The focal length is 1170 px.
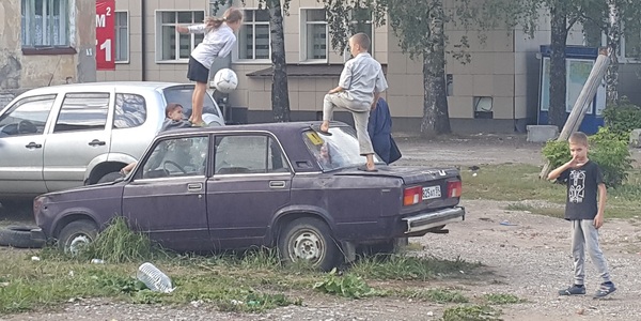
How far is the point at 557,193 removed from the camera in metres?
18.4

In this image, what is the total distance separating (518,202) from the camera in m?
17.6

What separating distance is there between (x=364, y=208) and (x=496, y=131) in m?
24.0

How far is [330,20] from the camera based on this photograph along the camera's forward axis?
104 feet

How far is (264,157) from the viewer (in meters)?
11.0

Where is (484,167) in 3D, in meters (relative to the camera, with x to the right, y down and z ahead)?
(3.22, 0.14, 23.06)

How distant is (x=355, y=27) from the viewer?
31391mm

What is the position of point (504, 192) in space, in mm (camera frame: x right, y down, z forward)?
(2967, 507, 18891)

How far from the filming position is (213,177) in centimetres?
1115

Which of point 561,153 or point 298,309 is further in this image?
point 561,153

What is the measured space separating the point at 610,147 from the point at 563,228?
12.2 feet

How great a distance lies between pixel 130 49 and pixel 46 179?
2530 cm

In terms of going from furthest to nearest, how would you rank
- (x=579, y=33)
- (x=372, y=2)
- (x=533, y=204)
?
(x=579, y=33)
(x=372, y=2)
(x=533, y=204)

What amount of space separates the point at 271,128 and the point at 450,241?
3.39 meters

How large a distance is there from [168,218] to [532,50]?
80.2 ft

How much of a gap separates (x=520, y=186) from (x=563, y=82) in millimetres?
14105

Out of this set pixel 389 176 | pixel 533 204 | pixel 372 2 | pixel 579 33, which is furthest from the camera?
pixel 579 33

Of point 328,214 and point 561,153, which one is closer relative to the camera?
point 328,214

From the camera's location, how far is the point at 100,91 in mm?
14234

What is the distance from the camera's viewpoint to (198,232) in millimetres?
11164

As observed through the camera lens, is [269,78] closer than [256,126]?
No

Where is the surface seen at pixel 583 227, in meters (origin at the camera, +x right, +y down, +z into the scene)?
(2.25, 0.57, 10.01)

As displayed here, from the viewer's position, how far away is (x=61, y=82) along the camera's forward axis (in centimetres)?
2225
